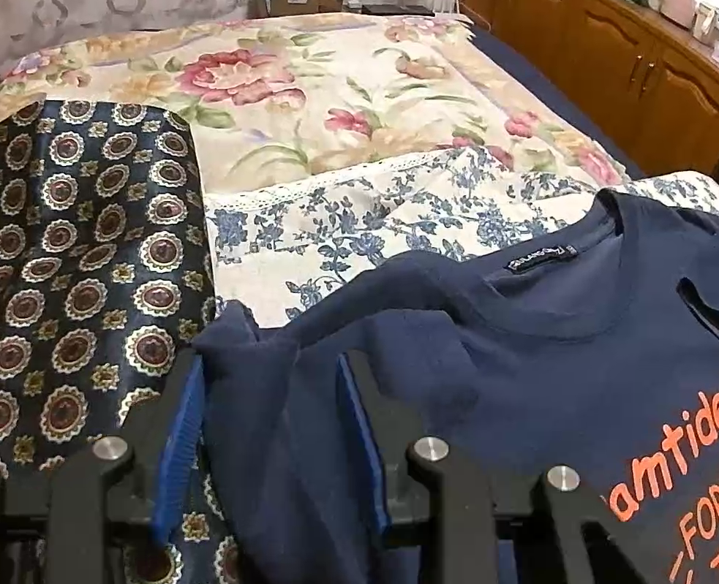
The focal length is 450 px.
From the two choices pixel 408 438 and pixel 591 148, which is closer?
pixel 408 438

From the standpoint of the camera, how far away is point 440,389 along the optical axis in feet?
0.584

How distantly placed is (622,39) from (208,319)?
64.29 inches

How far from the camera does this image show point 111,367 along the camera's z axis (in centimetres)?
10.0

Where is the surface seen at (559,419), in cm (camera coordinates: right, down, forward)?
(9.7, 6.1, 19.3)

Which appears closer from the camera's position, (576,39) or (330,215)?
(330,215)

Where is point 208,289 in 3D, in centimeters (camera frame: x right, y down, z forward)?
(-4.7, 0.0, 13.6)

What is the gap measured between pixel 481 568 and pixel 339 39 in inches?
47.50

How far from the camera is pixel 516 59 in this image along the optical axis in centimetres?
113.7

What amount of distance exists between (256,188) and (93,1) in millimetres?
1398

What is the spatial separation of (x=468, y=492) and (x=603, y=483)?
157 mm

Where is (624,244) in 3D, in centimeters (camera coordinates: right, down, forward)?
(18.6, -2.7, 27.2)

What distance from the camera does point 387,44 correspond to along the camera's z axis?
105.5 centimetres

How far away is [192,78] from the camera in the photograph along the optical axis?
85.6 centimetres

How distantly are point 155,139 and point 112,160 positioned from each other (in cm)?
2.0

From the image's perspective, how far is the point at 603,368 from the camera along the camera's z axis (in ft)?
0.701

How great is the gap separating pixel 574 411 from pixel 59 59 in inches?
48.07

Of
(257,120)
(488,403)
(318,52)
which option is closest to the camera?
(488,403)

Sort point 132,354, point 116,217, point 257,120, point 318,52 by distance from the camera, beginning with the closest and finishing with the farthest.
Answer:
point 132,354, point 116,217, point 257,120, point 318,52

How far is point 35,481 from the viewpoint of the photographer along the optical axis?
60 mm

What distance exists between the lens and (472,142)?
807 mm

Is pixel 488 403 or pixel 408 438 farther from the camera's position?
pixel 488 403

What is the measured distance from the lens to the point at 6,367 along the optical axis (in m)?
0.096
